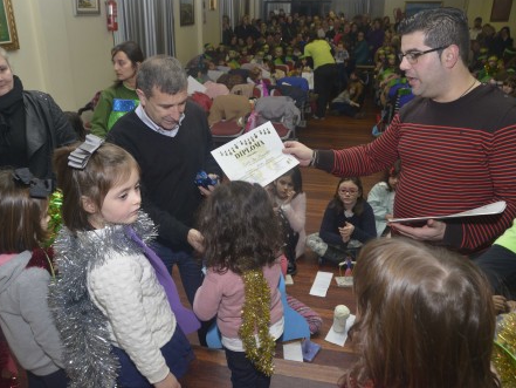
Between the scarf seen at (x=0, y=124) and the white paper seen at (x=465, y=213), the nearer to the camera turns out to be the white paper.
Of the pair the yellow tinsel garland seen at (x=258, y=322) and the certificate paper seen at (x=255, y=156), the one farther out is the certificate paper.
The maximum extent of the certificate paper seen at (x=255, y=156) is roughly 0.27 m.
From the image, the width of the yellow tinsel garland seen at (x=258, y=322) is estimated at 0.08 m.
Physically, the white paper seen at (x=465, y=213) is about 0.32 m in length.
